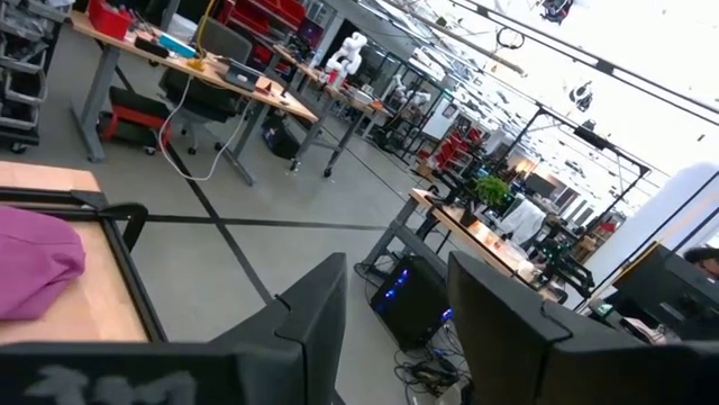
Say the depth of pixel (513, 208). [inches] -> Roughly 117.2 in from the viewpoint.
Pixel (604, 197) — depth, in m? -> It's roughly 3.970 m from the lens.
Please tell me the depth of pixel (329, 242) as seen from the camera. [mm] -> Around 3179 mm.
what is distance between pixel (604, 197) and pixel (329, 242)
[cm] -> Roughly 309.8 cm in a straight line.
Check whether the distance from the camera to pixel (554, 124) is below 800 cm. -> yes
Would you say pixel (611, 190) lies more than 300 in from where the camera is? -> no
